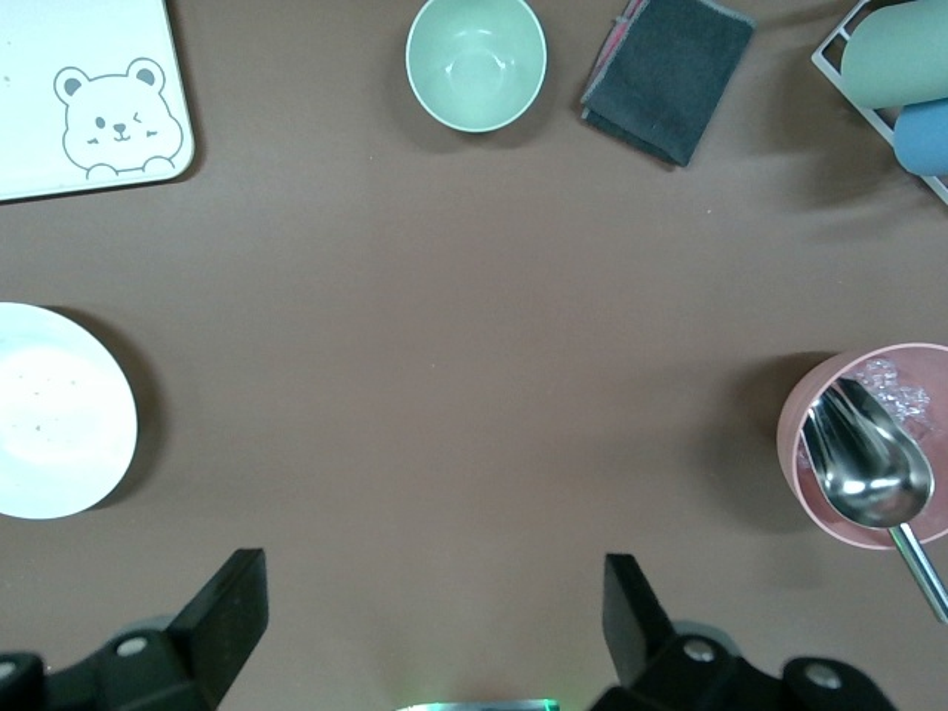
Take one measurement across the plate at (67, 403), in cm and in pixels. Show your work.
Actual size ≈ 20.5 cm
Edge pixels: (68, 320), (68, 514)
Apparent size = 514 − 320 = 194 px
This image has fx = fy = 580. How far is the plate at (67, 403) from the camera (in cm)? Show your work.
Distance from the camera = focal length × actual size ÷ apparent size = 580 × 20.5 ÷ 194 = 61.3 cm
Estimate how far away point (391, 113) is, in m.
0.545
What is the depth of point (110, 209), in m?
0.561
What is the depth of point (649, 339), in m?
0.590
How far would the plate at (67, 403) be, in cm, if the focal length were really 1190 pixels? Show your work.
Distance from the camera = focal length × actual size ÷ apparent size = 1190 × 20.5 ÷ 194 = 125.7 cm
